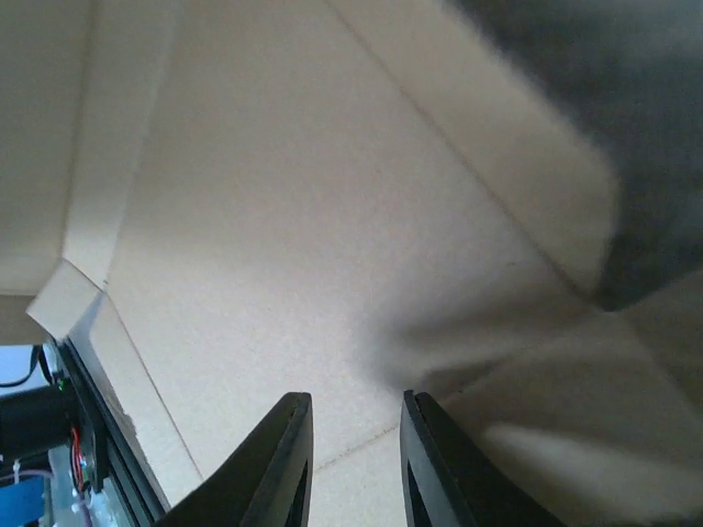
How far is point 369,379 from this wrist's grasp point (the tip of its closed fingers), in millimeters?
20

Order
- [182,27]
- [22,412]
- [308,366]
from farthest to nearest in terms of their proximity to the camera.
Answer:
1. [22,412]
2. [182,27]
3. [308,366]

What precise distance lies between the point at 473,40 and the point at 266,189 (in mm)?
83

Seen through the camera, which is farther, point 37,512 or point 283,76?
point 37,512

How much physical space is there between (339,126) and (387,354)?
6.2cm

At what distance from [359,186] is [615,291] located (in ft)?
0.210

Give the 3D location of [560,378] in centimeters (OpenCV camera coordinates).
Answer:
(3.9, 2.1, 7.8)

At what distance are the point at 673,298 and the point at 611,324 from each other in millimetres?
10

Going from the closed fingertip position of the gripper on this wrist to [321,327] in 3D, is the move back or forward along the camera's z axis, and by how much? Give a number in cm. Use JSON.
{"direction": "forward", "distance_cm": 3.4}

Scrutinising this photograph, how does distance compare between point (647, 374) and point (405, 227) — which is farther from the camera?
point (405, 227)

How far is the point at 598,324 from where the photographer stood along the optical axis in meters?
0.072

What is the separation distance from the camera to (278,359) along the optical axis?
147 mm

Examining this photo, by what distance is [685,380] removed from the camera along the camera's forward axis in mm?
63

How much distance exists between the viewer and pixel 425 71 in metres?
0.093

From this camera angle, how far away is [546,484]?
0.081 meters

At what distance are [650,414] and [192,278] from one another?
0.176 metres

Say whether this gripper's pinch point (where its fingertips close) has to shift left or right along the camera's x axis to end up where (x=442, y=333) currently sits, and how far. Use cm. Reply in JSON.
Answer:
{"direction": "right", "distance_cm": 1.9}

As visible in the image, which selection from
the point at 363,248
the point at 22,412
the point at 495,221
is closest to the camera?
the point at 495,221

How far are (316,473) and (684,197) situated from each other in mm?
121

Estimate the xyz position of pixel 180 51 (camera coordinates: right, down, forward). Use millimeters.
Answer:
(-74, -93, 186)

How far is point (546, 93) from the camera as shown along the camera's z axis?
75 mm

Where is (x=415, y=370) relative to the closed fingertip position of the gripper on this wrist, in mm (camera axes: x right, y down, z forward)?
(14, -9, 7)

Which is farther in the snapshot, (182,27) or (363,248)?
(182,27)

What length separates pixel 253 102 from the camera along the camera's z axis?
14.7 cm

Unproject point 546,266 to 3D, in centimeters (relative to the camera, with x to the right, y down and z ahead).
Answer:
(3.6, 0.1, 7.7)

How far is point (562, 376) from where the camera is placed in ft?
0.253

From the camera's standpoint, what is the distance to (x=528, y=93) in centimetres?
7.7
